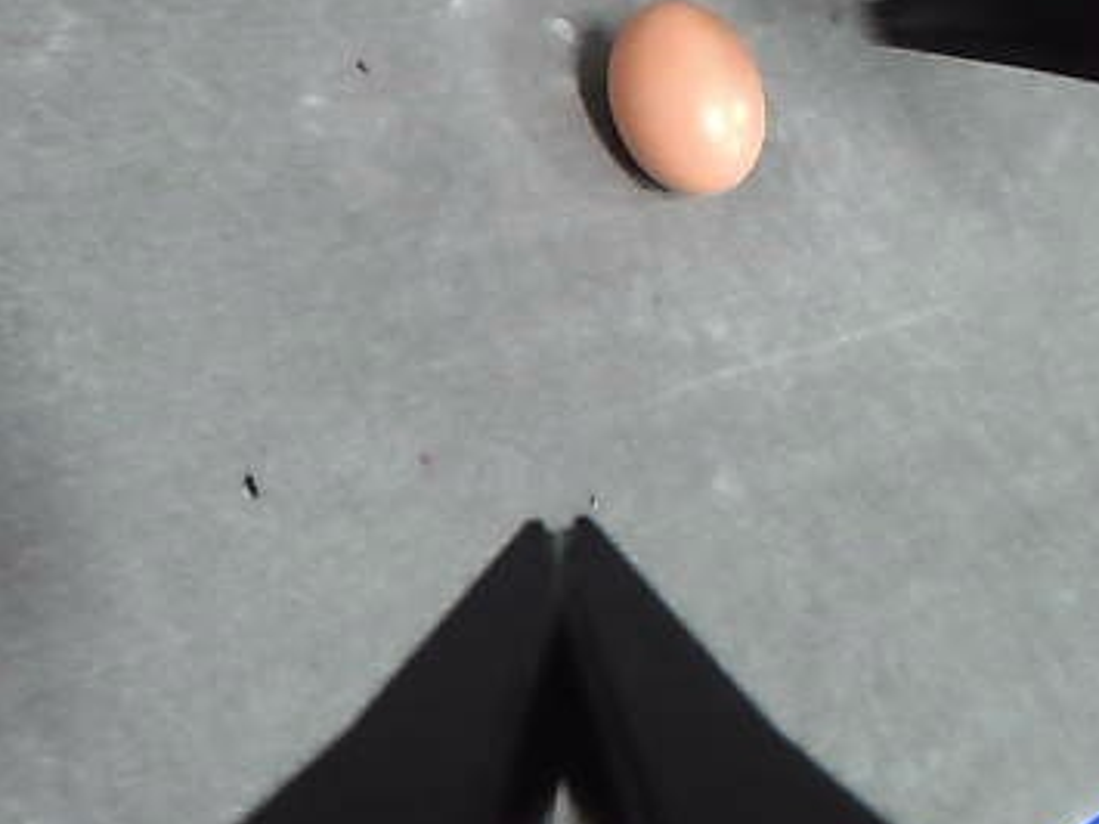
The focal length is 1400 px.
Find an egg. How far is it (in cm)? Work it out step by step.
Position in the image: (685, 94)
Edge pixels: (687, 4), (687, 193)
Apparent span = 193 - 4 = 189 px
Real span ≈ 5.5 cm
Distance = focal length × real span / apparent span = 1400 × 5.5 / 189 = 40.7 cm
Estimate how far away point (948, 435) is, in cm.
42.8
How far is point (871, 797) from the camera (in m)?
0.354
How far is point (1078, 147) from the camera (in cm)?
53.3
